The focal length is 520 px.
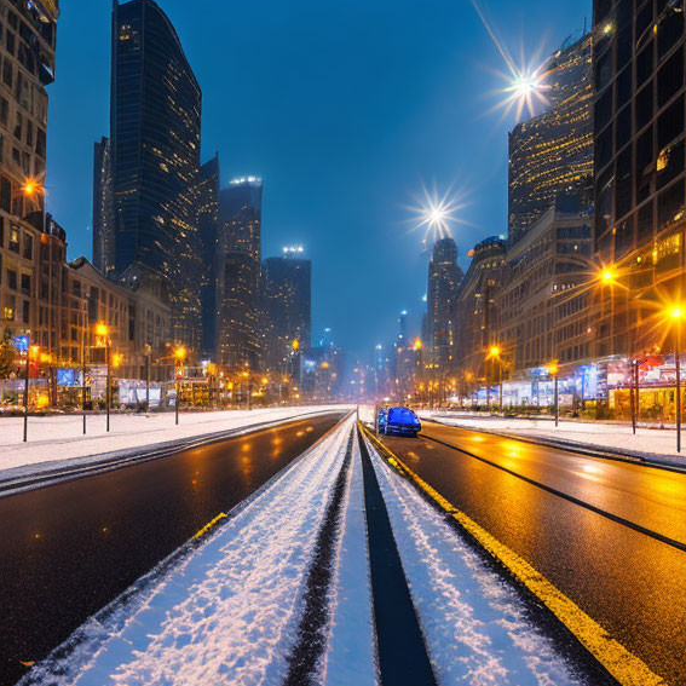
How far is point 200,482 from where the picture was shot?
10.3 metres

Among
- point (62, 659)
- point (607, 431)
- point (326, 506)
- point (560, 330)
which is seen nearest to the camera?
point (62, 659)

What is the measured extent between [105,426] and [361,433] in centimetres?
1553

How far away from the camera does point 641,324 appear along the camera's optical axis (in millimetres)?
52235

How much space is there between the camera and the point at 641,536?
21.0 ft

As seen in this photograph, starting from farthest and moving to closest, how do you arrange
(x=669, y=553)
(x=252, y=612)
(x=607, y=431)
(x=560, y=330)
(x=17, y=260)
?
(x=560, y=330) → (x=17, y=260) → (x=607, y=431) → (x=669, y=553) → (x=252, y=612)

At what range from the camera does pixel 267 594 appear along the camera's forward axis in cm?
419

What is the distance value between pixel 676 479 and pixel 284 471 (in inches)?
330

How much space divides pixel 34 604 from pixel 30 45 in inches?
3023

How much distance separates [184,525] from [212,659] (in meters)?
3.79

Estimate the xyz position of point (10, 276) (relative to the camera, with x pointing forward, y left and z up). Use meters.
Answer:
(57.44, 37.42, 7.57)

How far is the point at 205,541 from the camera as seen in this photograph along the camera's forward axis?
19.1ft

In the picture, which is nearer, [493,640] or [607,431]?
[493,640]

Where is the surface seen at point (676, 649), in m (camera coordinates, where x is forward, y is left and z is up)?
(3.41, -2.01, -1.83)

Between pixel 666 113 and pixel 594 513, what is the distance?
53.7 meters

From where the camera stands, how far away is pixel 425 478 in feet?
36.2

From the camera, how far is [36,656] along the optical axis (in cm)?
316

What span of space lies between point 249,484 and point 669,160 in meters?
52.8

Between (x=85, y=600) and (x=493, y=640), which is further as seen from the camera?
(x=85, y=600)

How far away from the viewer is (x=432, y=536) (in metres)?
6.11

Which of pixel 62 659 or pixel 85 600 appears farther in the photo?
pixel 85 600

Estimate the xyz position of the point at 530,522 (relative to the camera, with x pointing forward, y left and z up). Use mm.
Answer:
(7165, -2438, -2306)

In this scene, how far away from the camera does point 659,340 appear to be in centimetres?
4773
